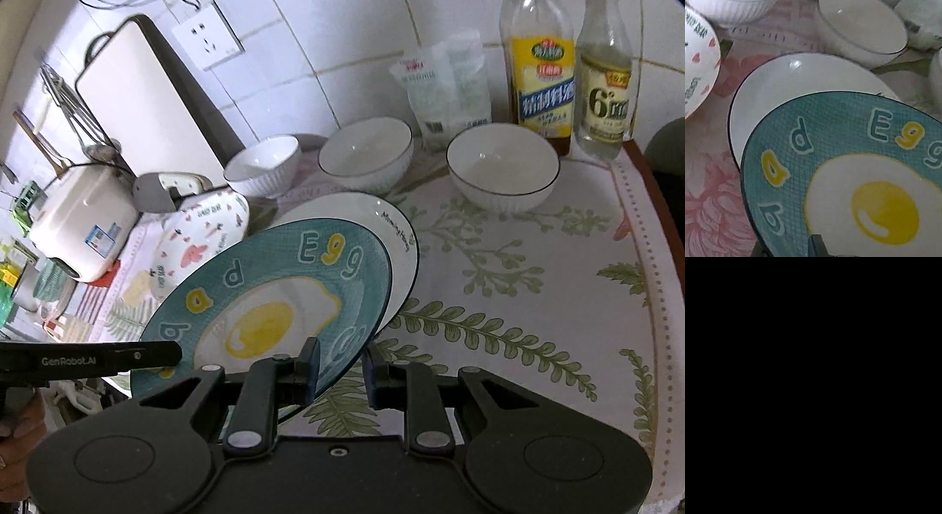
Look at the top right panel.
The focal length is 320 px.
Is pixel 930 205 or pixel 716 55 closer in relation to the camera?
pixel 930 205

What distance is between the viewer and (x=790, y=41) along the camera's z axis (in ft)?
1.313

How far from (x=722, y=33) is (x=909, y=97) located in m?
0.250

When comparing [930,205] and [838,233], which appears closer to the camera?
[838,233]

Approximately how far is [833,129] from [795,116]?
3.2 centimetres

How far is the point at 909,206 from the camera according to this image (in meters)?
0.220

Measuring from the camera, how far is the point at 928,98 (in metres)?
0.434

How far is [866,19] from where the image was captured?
0.418 metres

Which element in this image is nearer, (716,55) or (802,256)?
(802,256)

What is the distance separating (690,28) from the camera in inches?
13.12

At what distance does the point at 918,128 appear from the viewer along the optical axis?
0.847 ft

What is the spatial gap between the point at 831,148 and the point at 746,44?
204 millimetres

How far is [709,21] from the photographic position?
34.4 centimetres

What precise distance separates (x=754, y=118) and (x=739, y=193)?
69 millimetres

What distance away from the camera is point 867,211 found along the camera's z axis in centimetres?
20.9

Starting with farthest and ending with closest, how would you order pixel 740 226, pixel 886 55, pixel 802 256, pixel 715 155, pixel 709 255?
pixel 886 55
pixel 715 155
pixel 740 226
pixel 709 255
pixel 802 256

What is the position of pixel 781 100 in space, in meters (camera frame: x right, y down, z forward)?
(-0.032, -0.028, 0.323)

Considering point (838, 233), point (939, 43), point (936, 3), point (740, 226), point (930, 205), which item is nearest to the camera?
point (838, 233)

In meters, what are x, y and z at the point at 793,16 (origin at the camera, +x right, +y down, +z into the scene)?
(-0.025, -0.156, 0.429)

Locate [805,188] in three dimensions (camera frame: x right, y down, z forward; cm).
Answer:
(-0.5, 3.8, 20.3)

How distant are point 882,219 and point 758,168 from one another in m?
0.089

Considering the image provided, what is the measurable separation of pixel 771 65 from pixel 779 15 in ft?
0.447

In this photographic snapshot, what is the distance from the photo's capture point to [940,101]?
0.399 meters
